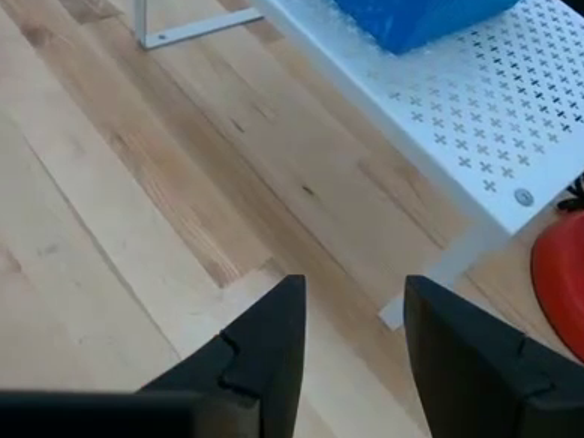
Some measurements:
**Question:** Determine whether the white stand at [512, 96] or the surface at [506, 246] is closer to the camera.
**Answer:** the white stand at [512, 96]

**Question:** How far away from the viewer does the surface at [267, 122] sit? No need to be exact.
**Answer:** roughly 404 mm

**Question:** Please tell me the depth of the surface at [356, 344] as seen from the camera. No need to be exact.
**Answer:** roughly 316 mm

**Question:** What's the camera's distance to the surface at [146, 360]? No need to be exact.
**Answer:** roughly 281 mm

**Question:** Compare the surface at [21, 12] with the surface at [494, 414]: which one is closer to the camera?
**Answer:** the surface at [494, 414]

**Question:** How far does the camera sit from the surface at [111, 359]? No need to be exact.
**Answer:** roughly 278 mm

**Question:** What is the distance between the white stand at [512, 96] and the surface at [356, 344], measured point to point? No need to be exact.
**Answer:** roughly 177 mm

